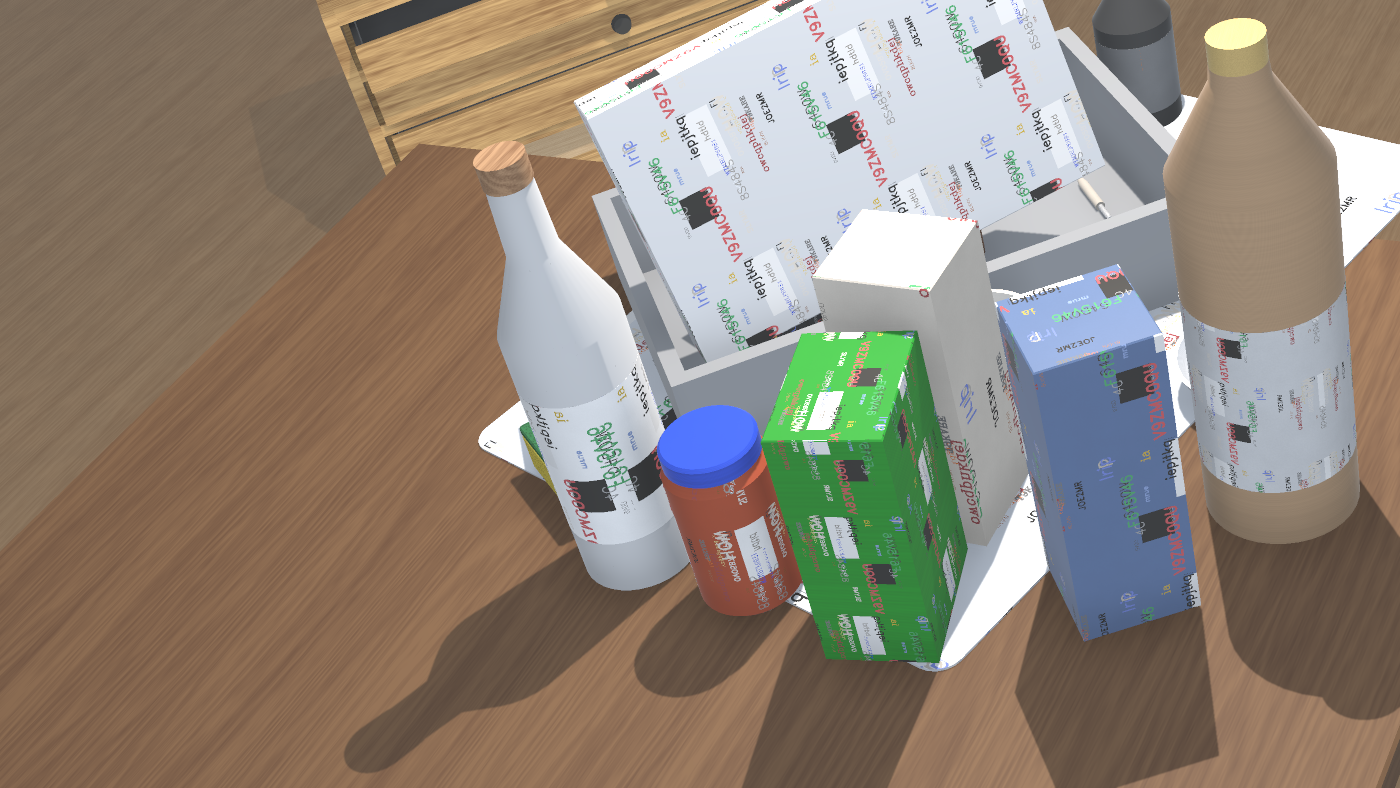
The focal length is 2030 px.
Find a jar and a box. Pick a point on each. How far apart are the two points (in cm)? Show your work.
Jar: pixel (728, 510), depth ≈ 116.8 cm
Box: pixel (1101, 449), depth ≈ 106.3 cm
Gap across the image ≈ 19.7 cm
Depth gap = 116.8 − 106.3 = 10.5 cm
Distance = √(gap across the image² + depth gap²) = √(19.7² + 10.5²) = 22.3 cm
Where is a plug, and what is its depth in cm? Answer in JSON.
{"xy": [1093, 197], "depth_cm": 146.0}
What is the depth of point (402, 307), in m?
1.598
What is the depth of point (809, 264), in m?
1.327
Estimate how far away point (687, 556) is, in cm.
127.6
